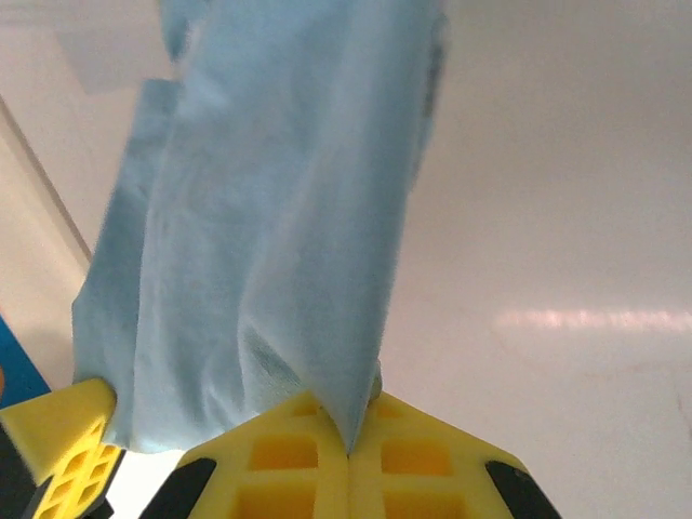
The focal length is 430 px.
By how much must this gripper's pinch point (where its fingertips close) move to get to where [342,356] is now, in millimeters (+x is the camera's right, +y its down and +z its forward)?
(-2, -13, -5)

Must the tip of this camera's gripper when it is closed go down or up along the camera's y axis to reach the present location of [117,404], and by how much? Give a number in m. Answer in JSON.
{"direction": "down", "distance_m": 0.033}

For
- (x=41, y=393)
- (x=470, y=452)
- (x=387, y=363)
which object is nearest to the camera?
(x=470, y=452)

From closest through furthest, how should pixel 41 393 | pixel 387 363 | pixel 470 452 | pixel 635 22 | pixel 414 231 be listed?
pixel 470 452 → pixel 635 22 → pixel 414 231 → pixel 387 363 → pixel 41 393

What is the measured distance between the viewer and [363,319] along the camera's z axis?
0.295ft

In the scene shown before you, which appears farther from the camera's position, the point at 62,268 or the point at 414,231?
the point at 62,268

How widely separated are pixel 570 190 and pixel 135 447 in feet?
0.714

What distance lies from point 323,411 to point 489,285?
0.145m

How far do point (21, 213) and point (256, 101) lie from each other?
59.0 centimetres

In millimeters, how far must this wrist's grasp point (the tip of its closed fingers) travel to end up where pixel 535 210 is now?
123

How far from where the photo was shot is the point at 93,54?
0.346m

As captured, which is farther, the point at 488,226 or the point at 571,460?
the point at 571,460

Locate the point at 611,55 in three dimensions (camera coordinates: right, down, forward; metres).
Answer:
(0.086, -0.065, 0.135)

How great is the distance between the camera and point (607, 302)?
0.171m

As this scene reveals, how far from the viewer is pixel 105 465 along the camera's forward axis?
19.5 cm

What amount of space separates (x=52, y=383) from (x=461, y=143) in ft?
2.251

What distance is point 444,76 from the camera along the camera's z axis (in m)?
0.172

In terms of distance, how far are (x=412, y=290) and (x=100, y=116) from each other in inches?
13.41

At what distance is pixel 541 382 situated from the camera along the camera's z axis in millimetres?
209

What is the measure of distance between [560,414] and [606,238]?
9.9 centimetres

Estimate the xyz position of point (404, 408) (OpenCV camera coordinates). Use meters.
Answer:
(0.012, 0.028, 0.081)

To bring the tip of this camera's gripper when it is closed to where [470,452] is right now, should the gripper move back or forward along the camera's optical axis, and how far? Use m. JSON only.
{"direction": "back", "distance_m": 0.029}

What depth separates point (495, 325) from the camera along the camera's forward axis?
0.211 meters

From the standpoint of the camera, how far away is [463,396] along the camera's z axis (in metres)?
0.249

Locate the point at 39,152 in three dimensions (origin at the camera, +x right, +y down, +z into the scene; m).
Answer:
(-0.406, -0.142, 0.561)

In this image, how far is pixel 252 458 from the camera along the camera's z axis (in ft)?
0.212
